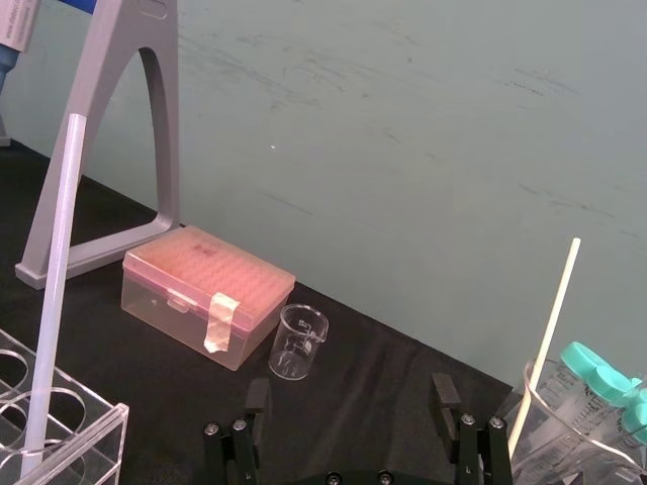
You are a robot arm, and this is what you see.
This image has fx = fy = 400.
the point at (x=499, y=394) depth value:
15.1 inches.
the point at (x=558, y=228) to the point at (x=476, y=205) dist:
4.9 inches.
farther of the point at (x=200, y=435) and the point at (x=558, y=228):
The point at (x=558, y=228).
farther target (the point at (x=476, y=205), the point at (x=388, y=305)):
The point at (x=388, y=305).
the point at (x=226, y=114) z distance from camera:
27.7 inches.
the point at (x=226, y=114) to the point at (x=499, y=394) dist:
23.8 inches.
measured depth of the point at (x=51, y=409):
9.2 inches.
